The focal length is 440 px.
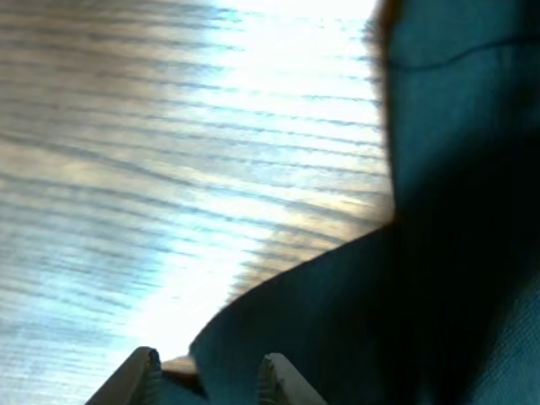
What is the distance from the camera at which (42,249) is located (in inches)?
5.62

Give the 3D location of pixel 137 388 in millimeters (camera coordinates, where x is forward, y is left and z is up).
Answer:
(69, 22, -31)

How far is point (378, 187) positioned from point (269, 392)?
9.8 cm

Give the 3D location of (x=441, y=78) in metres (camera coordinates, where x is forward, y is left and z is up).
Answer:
(0.147, -0.054, 0.040)

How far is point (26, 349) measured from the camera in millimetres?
158

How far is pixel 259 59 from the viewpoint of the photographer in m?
0.133

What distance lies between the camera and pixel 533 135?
6.04 inches

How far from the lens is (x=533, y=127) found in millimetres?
153

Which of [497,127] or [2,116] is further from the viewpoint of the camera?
[497,127]

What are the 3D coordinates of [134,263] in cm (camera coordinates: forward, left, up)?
(15.2, 4.9, -2.2)

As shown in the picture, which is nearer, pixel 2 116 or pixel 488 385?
pixel 2 116

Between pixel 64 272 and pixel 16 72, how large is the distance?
0.069m

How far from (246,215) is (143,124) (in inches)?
1.86

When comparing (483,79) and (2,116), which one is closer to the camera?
(2,116)

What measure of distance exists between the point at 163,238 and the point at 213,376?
6.3 cm

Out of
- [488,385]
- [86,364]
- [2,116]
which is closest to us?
[2,116]

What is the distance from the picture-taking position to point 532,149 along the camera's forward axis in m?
0.153

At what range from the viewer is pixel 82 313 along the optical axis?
156mm

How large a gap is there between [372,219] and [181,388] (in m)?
0.102

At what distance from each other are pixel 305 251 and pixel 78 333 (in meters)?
0.093

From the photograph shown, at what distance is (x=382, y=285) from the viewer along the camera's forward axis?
0.170m

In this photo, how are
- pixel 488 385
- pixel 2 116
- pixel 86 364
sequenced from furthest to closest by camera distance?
pixel 86 364 → pixel 488 385 → pixel 2 116

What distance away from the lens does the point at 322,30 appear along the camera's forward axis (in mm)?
134
